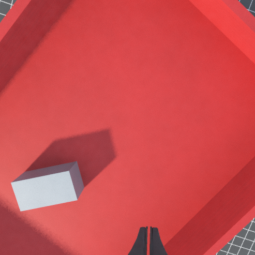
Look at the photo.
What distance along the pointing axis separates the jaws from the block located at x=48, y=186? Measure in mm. approximately 61mm
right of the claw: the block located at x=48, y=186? no
